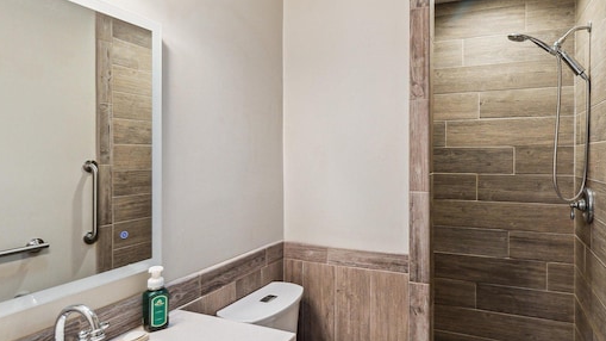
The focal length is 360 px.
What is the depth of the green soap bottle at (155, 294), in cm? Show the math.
Edges: (155, 265), (155, 331)
Actual size ≈ 20.9 cm
Size in the image = 331 − 265 = 66 px
Depth = focal length × actual size / size in the image = 360 × 20.9 / 66 = 114.0 cm
